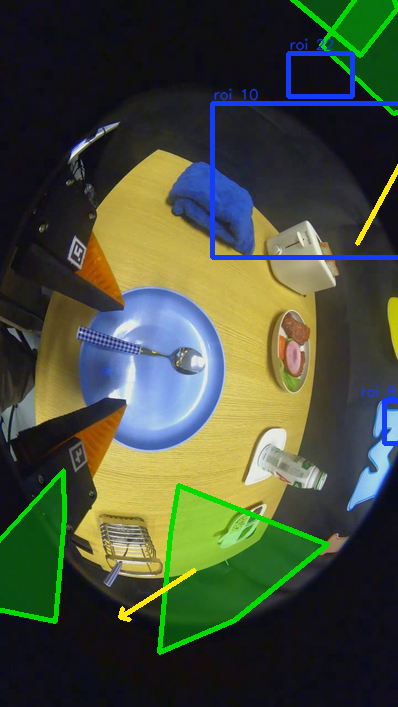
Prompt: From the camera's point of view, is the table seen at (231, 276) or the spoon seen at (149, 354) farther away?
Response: Farther: the table

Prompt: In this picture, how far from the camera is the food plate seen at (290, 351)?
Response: Looks like 35.7 cm.

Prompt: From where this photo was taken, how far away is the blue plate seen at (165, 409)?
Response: Depth: 22.9 cm.

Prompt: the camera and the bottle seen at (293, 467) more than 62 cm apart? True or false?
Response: false

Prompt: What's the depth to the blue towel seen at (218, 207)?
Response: Estimated at 20.0 cm.

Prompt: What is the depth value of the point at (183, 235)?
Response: 25.0 cm, roughly.

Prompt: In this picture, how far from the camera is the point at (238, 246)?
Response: That's 28.5 cm.

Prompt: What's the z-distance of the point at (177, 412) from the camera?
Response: Somewhere near 23.7 cm.

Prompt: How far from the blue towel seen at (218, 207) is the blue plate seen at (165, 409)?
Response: My estimate is 30.5 cm.

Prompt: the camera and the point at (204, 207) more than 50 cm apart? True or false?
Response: false

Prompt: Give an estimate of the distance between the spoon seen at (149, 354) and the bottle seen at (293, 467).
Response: It comes to 36.4 cm.

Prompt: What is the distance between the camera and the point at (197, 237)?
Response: About 26.2 cm.

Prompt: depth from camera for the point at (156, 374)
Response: 22.5 cm or so.

